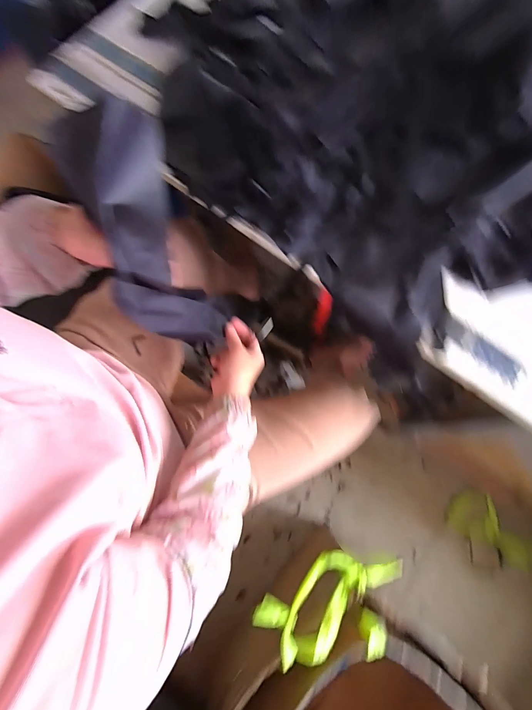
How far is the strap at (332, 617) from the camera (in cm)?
60.3
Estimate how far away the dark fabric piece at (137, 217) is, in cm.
29.2
